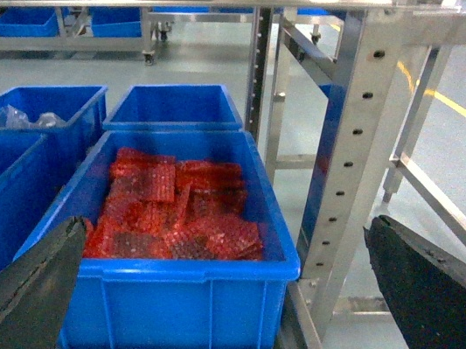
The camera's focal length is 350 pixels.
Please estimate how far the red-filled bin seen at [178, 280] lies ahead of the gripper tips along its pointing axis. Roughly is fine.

20 centimeters.

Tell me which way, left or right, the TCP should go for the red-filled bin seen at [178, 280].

Left.

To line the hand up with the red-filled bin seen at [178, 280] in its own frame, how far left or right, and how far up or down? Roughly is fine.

3 centimeters left, 27 centimeters down.

